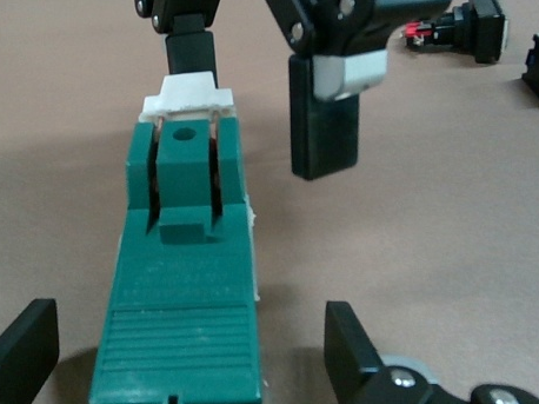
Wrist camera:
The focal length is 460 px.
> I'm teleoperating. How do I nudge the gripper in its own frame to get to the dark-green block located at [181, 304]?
Left 0.0 centimetres, then up 2.4 centimetres, then back 3.5 centimetres
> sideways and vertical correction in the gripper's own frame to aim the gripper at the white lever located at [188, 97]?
Left 0.2 centimetres, then up 8.3 centimetres
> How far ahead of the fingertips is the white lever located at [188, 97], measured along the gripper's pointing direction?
Approximately 3.0 centimetres
